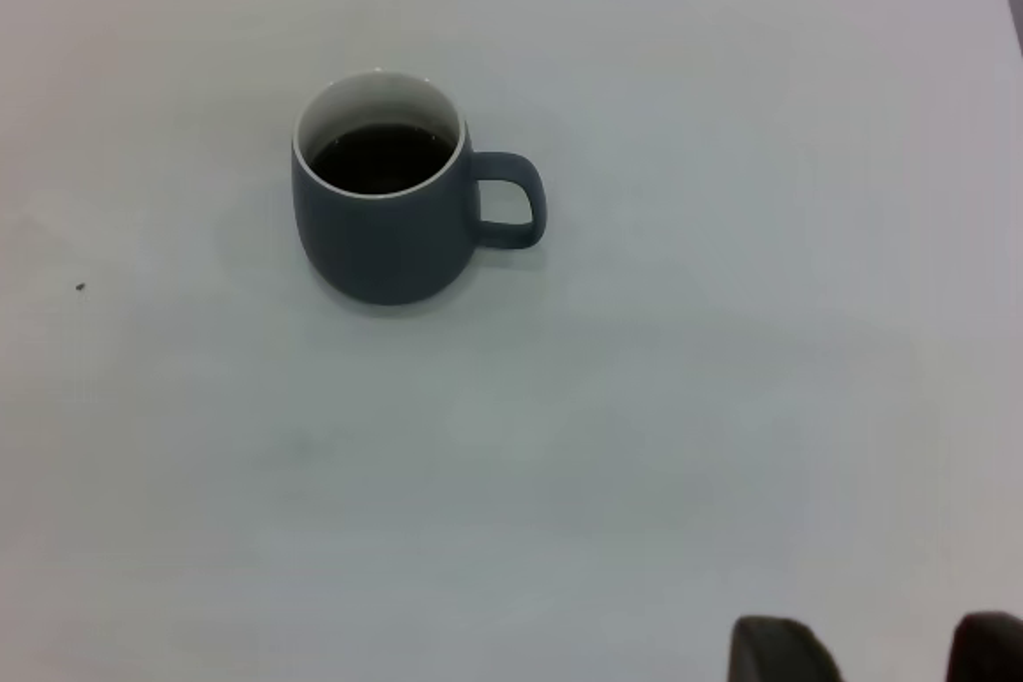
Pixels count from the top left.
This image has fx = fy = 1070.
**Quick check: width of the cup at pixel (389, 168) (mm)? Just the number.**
97

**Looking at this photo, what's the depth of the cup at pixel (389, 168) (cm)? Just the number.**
55.5

